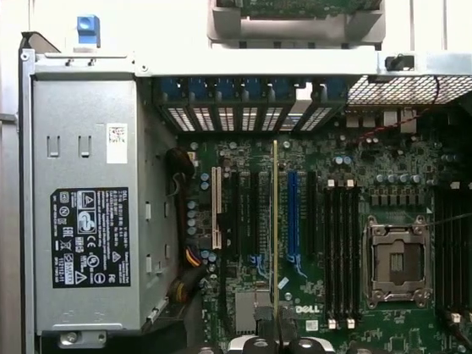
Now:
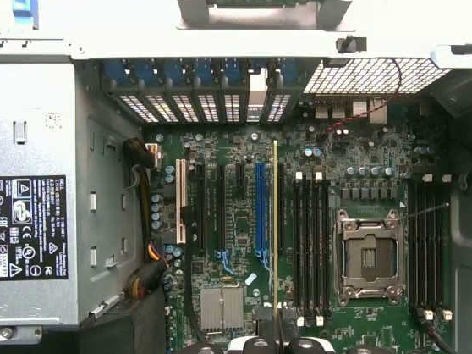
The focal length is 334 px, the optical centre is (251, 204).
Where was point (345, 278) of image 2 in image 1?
[374, 282]
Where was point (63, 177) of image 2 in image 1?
[126, 189]
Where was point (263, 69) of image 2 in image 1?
[308, 84]
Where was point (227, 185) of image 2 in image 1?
[261, 191]
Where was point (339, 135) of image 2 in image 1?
[369, 143]
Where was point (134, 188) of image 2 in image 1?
[174, 195]
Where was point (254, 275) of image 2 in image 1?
[286, 279]
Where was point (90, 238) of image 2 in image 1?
[146, 246]
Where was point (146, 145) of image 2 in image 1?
[188, 154]
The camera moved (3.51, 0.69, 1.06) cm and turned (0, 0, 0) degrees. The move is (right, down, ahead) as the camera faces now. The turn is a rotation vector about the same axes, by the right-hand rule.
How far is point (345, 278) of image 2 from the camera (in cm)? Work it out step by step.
Same point in image 1: (374, 282)
Lens distortion: small
Without the rotation = (374, 282) rotated by (0, 0, 0) degrees = (374, 282)
Shift in x = 374 - 345 = 29 px
Pixels from centre = 374 - 251 = 123 px
Depth = (focal length * move right - pixels from centre * move ahead) / shift = (334 * 3.51 - 123 * 1.06) / 29 = (1172.34 - 130.38) / 29 = 1041.96 / 29 = 35.9 cm
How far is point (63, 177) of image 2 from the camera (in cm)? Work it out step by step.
Same point in image 1: (126, 189)
Lens distortion: small
Without the rotation = (126, 189) rotated by (0, 0, 0) degrees = (126, 189)
Shift in x = 126 - 63 = 63 px
Pixels from centre = 126 - 251 = -125 px
Depth = (focal length * move right - pixels from centre * move ahead) / shift = (334 * 3.51 - (-125) * 1.06) / 63 = (1172.34 - (-132.5)) / 63 = 1304.84 / 63 = 20.7 cm
